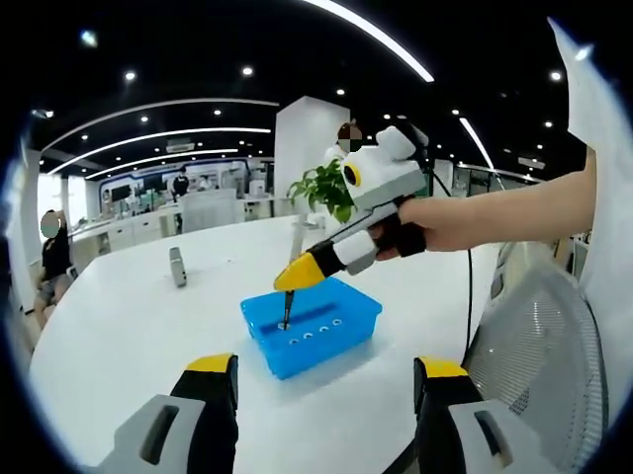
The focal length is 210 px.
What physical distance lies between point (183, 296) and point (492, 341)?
1.965 feet

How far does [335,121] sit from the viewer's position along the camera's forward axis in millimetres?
2790

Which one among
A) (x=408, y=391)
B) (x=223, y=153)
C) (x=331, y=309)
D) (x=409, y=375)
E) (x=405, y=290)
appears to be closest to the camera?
(x=408, y=391)

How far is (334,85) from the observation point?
2325mm

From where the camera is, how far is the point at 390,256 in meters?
0.220

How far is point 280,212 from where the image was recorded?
3.358m

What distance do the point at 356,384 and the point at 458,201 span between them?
0.755ft

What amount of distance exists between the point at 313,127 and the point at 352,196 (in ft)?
9.901

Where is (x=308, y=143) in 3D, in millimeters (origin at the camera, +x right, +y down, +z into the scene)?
(-287, -1624, 2667)

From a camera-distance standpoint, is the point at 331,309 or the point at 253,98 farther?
the point at 253,98

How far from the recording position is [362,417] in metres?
0.169

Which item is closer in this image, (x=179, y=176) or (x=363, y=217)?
(x=363, y=217)

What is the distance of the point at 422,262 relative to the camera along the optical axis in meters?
0.592

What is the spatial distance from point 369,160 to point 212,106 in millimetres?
4164

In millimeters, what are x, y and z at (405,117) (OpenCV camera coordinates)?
(1438, -2621, 3067)

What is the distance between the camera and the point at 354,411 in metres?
0.176

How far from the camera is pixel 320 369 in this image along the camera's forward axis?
23.5 centimetres
